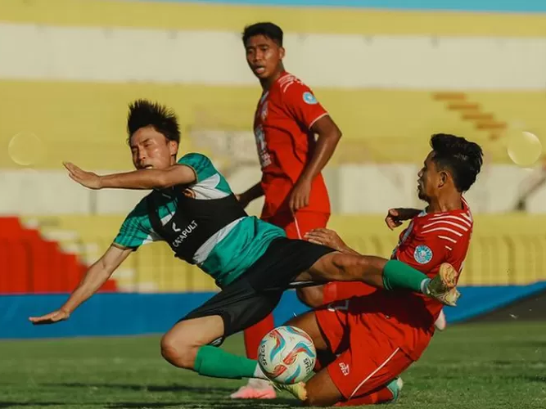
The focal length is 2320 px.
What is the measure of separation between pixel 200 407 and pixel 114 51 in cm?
2966

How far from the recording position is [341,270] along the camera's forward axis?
11.1 m

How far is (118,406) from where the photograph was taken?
40.4 feet

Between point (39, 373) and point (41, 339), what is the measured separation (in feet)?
43.8

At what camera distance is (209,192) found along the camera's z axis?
11.7m

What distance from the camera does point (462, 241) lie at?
37.0ft

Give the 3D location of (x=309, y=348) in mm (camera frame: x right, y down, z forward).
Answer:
(179, 699, 11266)

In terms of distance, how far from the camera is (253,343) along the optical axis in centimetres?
1355

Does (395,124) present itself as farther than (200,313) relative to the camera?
Yes

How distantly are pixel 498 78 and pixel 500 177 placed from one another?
9.12 ft

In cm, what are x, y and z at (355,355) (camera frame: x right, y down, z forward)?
(40, 74, 1129)

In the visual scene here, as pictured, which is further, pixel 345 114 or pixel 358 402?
pixel 345 114

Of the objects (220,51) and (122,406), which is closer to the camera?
(122,406)

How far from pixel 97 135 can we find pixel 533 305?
34.2 ft

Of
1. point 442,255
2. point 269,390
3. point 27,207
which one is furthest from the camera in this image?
point 27,207

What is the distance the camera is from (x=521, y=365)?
16909 mm

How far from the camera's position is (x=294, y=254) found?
1141 centimetres

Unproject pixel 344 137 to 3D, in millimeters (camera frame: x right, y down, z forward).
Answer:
(1272, -1191, 41377)

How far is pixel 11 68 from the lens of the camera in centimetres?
4043

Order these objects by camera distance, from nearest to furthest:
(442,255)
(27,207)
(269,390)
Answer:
(442,255) < (269,390) < (27,207)

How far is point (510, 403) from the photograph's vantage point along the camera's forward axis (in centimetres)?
1180

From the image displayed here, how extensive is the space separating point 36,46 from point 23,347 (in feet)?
50.4

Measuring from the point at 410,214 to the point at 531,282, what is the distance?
24.2 meters
